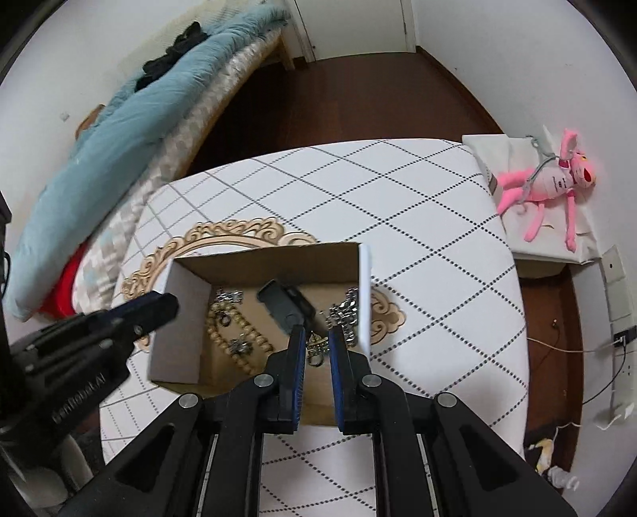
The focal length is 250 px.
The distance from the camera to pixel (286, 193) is 29 cm.
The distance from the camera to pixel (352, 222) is 26 cm.
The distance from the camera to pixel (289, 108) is 119 cm.
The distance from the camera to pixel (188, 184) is 37 cm.
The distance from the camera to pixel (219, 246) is 29 cm.
